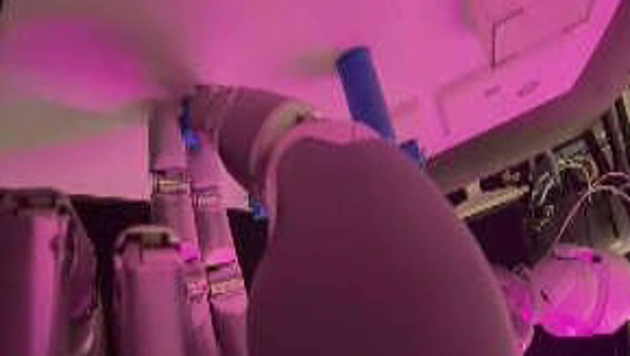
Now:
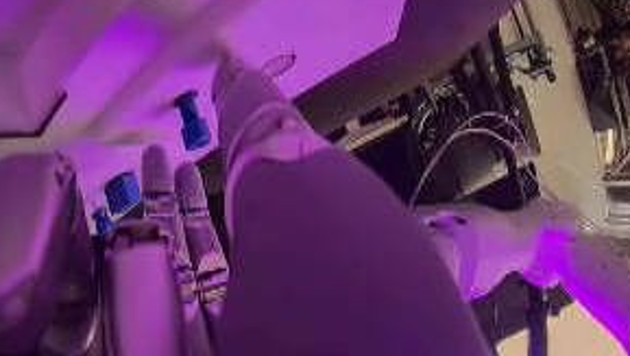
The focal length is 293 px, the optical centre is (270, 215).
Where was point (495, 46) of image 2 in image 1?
[621, 116]
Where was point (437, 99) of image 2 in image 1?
[560, 170]
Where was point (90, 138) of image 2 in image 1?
[438, 95]
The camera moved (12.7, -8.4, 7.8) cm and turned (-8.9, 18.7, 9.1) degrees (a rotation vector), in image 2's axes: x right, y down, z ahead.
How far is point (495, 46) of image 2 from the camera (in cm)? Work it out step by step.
Match in image 1: (621, 116)
Lens distortion: too large to triangulate
Depth by eye ≈ 45.7 cm
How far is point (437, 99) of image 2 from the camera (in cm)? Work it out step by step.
Match in image 1: (560, 170)
Lens distortion: too large to triangulate
Depth by eye ≈ 112.5 cm
